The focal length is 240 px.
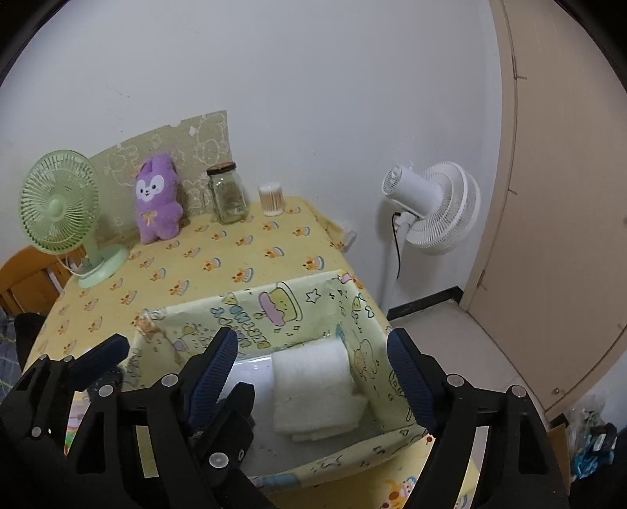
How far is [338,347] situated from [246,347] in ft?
0.296

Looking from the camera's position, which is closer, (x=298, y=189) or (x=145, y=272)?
(x=145, y=272)

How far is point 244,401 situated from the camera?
93 millimetres

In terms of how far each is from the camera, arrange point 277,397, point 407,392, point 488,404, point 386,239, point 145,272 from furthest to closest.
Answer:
point 386,239 > point 145,272 > point 277,397 > point 407,392 > point 488,404

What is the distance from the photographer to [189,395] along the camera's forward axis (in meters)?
0.064

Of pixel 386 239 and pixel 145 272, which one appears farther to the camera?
pixel 386 239

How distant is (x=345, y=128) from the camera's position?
0.596m

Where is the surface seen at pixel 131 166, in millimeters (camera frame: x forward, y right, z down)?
(481, -492, -278)

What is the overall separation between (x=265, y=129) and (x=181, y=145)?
22.9 cm

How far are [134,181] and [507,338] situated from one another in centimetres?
161.1

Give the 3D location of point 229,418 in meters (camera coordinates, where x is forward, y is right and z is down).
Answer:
(0.079, -0.033, 0.059)

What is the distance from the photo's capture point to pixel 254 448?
162 mm

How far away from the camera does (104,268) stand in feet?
1.350

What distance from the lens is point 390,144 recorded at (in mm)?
652

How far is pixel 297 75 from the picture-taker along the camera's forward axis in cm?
47.9

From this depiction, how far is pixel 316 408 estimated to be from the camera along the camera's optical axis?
169mm

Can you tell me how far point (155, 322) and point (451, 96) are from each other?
99.1 centimetres
